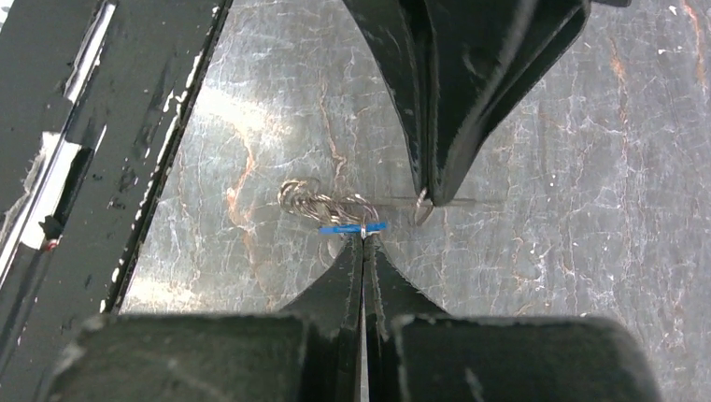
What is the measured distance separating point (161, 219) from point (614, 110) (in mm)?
390

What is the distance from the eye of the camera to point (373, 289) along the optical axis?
9.5 centimetres

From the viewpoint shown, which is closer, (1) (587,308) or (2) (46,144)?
(2) (46,144)

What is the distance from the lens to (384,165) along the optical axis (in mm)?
311

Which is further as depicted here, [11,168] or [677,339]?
[677,339]

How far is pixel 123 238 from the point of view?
0.270 meters

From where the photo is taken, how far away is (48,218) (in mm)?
261

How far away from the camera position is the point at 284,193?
0.294m

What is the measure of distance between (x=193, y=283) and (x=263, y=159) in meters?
0.097

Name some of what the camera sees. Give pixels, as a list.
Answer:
- tiny blue-tagged key (352, 227)

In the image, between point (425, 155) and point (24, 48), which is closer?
point (425, 155)

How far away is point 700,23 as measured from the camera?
390 mm

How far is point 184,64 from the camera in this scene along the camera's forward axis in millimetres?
284

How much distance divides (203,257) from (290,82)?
13.9cm

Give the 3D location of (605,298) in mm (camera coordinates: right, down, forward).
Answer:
(220, 86, 346)

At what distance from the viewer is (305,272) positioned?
0.962 feet

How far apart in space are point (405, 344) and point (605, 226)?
0.384 metres

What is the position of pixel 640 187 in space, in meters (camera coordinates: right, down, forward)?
(0.263, -0.012, 0.361)
